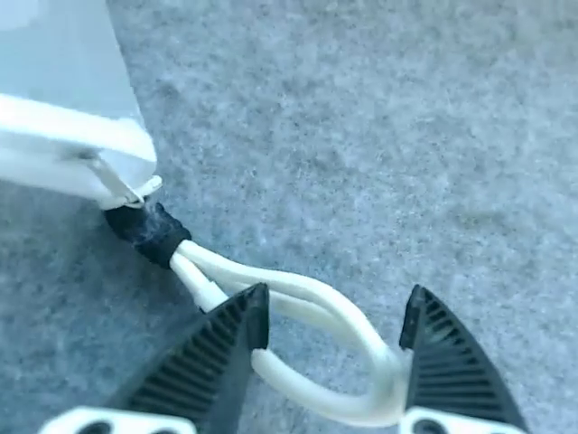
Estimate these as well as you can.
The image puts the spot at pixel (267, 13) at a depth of 7.7in.
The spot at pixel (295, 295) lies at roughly 4.8in from the camera.
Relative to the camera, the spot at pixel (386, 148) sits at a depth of 7.2in.
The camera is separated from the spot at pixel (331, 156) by 6.9in.
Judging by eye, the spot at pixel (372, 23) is 8.0in from the camera.
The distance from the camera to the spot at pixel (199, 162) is 6.6in.
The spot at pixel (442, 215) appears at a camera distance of 6.9in.
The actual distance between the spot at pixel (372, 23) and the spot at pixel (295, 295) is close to 5.9in.
